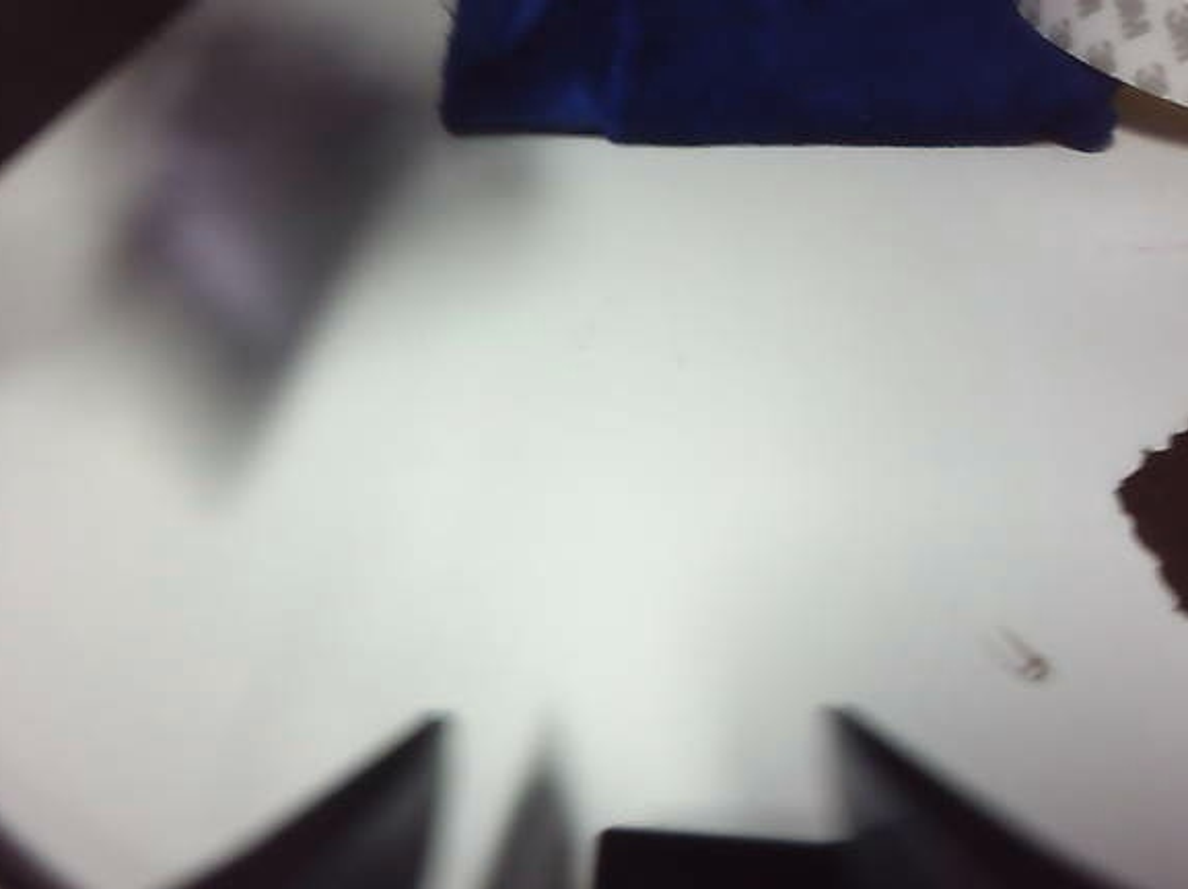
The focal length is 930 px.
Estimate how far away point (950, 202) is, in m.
0.26
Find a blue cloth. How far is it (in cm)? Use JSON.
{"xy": [622, 70], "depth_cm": 28.8}
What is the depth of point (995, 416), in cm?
20.3
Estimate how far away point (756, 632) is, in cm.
16.7
